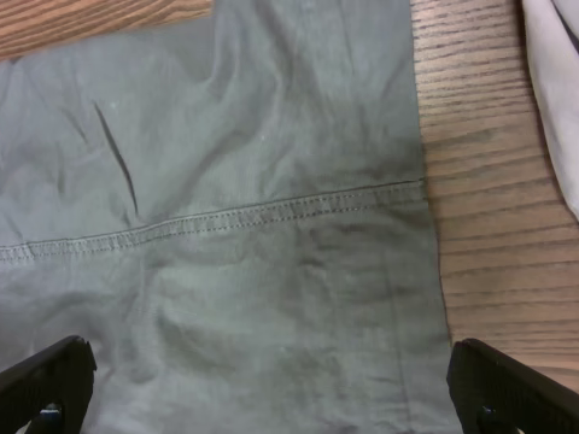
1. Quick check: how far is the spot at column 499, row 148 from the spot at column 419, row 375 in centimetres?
12.9 centimeters
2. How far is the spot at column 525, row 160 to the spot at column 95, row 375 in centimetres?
30.4 centimeters
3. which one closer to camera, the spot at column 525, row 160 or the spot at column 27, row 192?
the spot at column 525, row 160
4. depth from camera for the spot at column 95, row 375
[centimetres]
28.0 centimeters
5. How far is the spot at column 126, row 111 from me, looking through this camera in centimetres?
22.7 centimeters
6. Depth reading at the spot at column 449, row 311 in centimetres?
21.0 centimeters
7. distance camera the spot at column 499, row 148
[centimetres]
18.6 centimeters
